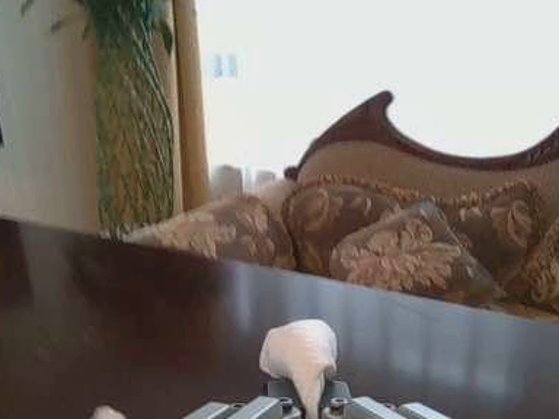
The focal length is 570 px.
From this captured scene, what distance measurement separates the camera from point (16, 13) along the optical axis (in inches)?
99.19

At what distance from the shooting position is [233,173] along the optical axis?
2850mm

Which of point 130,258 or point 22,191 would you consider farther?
point 22,191

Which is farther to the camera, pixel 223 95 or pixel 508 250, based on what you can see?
pixel 223 95

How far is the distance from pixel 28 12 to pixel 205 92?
2.757 feet

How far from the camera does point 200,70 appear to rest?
2719mm

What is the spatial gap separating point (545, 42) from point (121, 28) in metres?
1.468

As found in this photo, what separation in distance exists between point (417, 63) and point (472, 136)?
13.87 inches

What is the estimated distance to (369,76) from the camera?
2.354 meters

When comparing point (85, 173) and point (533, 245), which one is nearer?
point (533, 245)

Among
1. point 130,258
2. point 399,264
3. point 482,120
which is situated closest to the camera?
point 130,258

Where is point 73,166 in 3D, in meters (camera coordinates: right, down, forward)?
(-1.030, -0.212, 2.863)

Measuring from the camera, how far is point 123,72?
210.8 cm

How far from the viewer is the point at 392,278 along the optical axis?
1304 millimetres

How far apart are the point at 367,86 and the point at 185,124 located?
905 mm

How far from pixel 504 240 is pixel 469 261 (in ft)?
0.528

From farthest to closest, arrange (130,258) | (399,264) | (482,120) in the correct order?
(482,120)
(399,264)
(130,258)

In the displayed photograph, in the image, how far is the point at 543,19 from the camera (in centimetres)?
201.1

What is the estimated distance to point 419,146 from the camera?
5.688ft

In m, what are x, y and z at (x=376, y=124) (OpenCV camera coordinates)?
(0.298, -0.260, 1.786)

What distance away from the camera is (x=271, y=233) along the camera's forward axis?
1.610 meters

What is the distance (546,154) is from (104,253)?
1.290m

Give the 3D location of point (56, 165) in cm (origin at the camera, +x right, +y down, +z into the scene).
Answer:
(-108.1, -21.3, 276.9)
